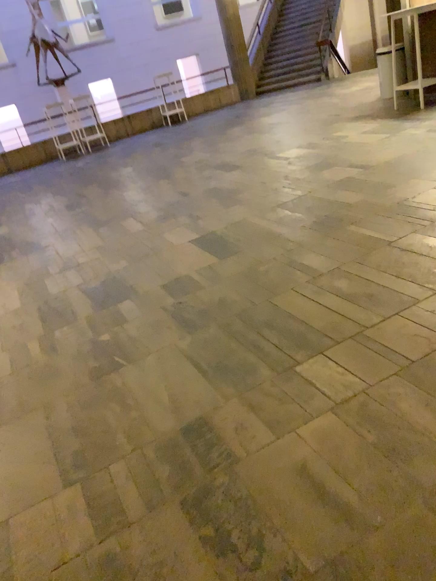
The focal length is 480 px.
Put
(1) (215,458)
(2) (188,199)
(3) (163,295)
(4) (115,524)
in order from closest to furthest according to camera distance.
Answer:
1. (4) (115,524)
2. (1) (215,458)
3. (3) (163,295)
4. (2) (188,199)

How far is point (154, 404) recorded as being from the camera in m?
1.98

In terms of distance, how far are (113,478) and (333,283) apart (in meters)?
1.46

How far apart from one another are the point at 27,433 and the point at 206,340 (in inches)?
34.6

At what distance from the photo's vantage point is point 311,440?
1.60 m

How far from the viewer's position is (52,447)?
6.20 ft

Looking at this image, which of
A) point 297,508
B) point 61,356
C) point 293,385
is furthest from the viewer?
point 61,356

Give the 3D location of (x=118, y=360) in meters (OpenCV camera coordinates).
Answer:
(-0.48, 0.37, 2.35)

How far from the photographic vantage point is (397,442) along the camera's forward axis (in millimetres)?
1509

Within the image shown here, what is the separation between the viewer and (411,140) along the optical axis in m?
4.76

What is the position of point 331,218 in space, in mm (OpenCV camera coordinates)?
(800, -463, 3365)

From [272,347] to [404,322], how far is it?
0.57m

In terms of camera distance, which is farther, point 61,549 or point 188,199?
point 188,199

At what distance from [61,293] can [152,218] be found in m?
1.37

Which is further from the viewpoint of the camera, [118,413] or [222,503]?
[118,413]

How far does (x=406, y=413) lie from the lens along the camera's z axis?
1.60 metres

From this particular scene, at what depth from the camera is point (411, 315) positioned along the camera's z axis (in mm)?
2086

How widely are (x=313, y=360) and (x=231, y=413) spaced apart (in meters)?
0.42

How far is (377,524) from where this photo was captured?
1.28m

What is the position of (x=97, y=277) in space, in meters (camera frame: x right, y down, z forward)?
(-0.85, -0.05, 3.45)

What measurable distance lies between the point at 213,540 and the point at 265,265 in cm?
182

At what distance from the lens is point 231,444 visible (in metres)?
1.67

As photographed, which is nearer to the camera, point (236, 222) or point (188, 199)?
point (236, 222)
